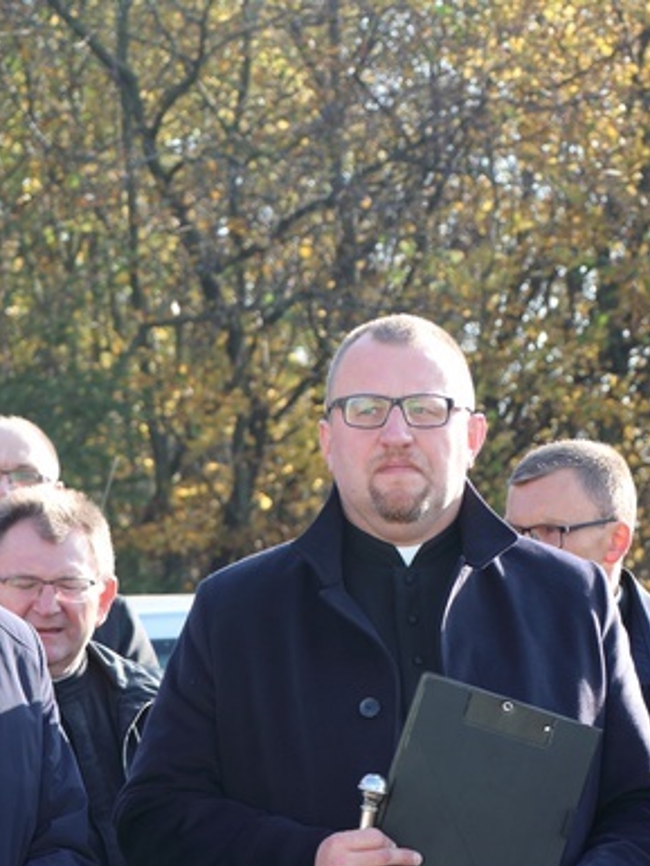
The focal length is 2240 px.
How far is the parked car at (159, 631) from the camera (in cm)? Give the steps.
Opposite edges: (161, 594), (161, 669)
Actual size ≈ 27.5 cm
Size in the image = 669 - 594 = 75 px
Depth = focal length * actual size / size in the image = 2240 * 27.5 / 75 = 821.3 cm
